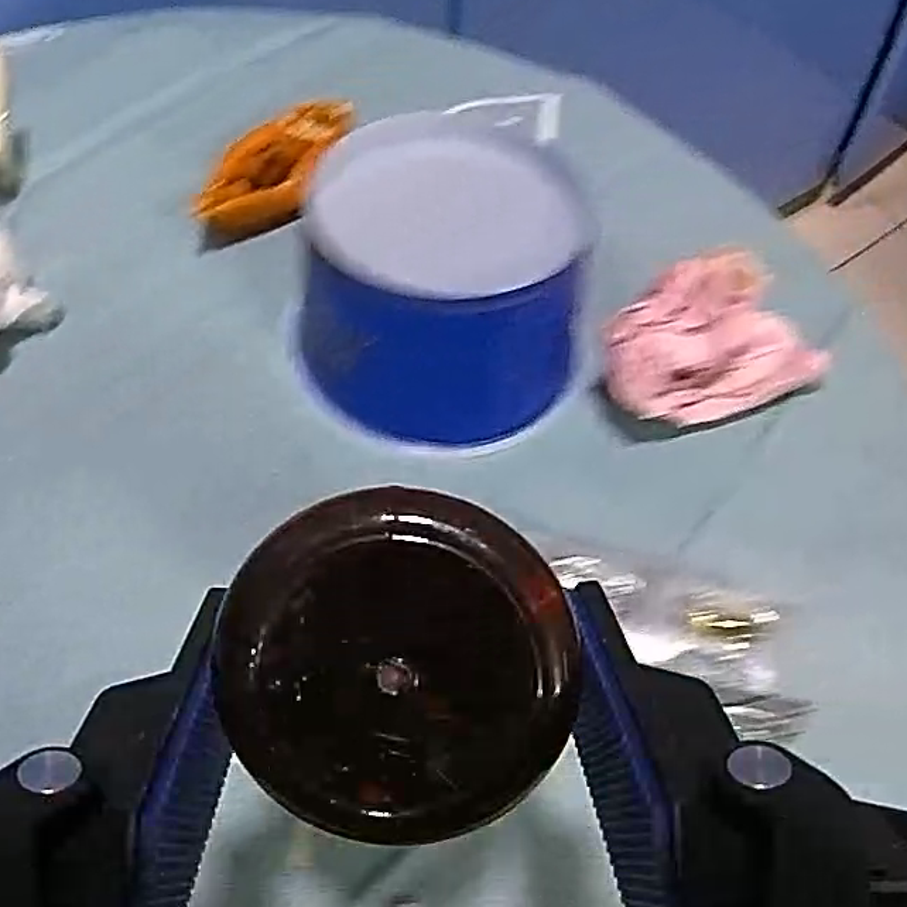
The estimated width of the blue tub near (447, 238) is 2.6 in.
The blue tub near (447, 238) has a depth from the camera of 8.0 in.
